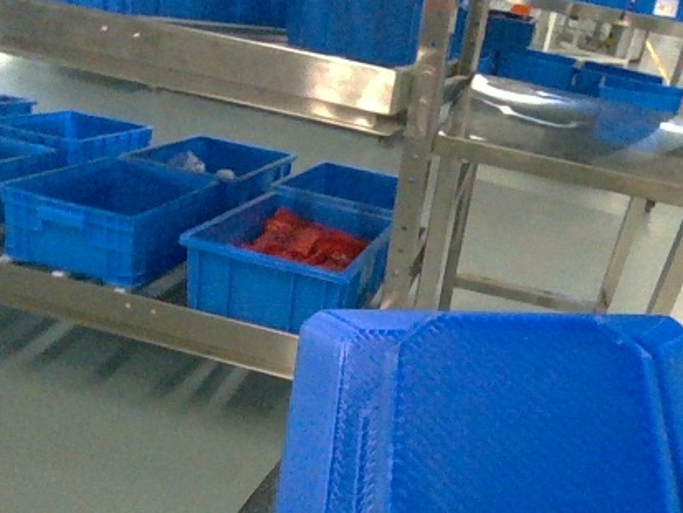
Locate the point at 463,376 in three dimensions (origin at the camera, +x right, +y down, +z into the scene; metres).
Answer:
(0.012, 0.012, 0.066)

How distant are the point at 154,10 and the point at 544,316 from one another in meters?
1.386

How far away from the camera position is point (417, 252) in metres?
1.352

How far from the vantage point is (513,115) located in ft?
4.803

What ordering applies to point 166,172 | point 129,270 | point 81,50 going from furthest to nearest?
1. point 166,172
2. point 129,270
3. point 81,50

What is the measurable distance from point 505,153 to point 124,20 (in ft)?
2.218

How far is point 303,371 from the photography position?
75 mm

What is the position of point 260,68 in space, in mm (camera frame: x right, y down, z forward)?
(-126, -299, 1124)

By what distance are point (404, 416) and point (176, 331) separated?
4.637 ft

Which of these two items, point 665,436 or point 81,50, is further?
point 81,50

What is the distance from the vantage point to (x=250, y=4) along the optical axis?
169.7 centimetres

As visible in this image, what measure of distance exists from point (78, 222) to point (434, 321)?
1507 mm

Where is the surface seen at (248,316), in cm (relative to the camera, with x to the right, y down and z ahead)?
(-18.6, 12.5, 138.4)

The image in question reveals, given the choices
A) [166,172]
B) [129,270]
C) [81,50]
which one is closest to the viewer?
[81,50]

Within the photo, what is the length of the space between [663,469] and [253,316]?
134.2 cm

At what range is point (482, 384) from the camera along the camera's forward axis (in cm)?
6.5

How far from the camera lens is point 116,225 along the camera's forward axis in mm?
1445

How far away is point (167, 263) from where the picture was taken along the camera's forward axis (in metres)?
1.626

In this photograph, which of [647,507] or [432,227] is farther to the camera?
[432,227]

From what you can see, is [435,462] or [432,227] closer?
[435,462]

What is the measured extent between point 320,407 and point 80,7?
1.268 m

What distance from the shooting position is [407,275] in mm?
1352

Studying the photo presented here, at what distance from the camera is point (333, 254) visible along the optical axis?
164.1 centimetres
